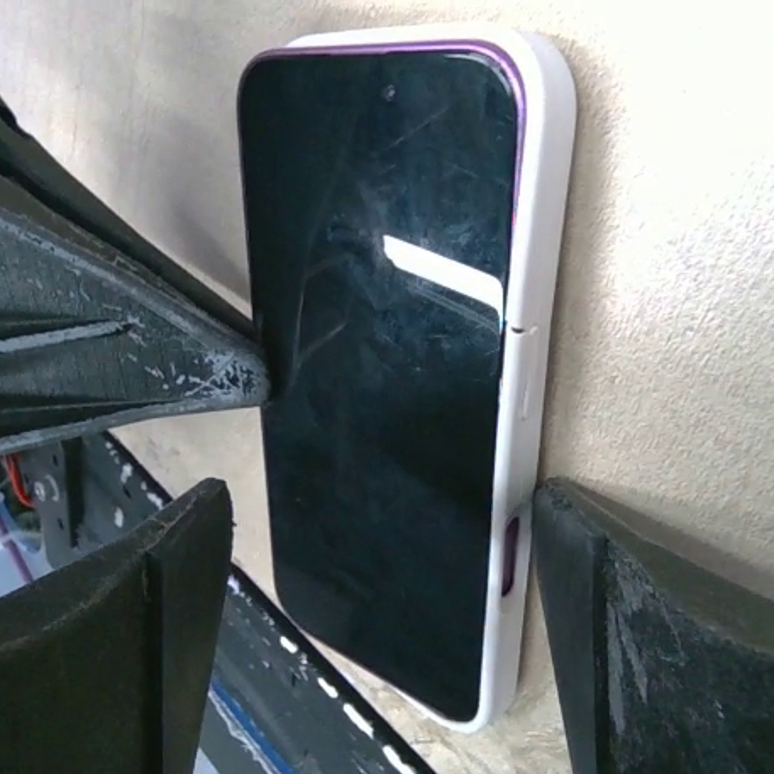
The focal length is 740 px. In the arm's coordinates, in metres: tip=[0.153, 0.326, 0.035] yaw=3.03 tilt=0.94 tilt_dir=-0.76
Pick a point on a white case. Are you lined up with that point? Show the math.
White case: pixel (537, 71)
Where the gripper would land, going straight down: (413, 479)
Offset right in the image ≈ 0.022 m
Offset up in the image ≈ 0.078 m
Image right, in the arm's axes = (cos(yaw), sin(yaw)) = (cos(3.03), sin(3.03)) = (-0.994, 0.111)
Image up, in the arm's axes = (-sin(yaw), cos(yaw)) = (-0.111, -0.994)
Move = offset right × image right + offset up × image up = 0.022 × (-0.994, 0.111) + 0.078 × (-0.111, -0.994) = (-0.031, -0.075) m
New position = tip + move = (0.153, 0.326) + (-0.031, -0.075) = (0.122, 0.251) m
Distance to move = √((-0.031)² + (-0.075)²) = 0.081 m
Lined up (within 0.02 m)? 0.081 ≥ 0.02, so no
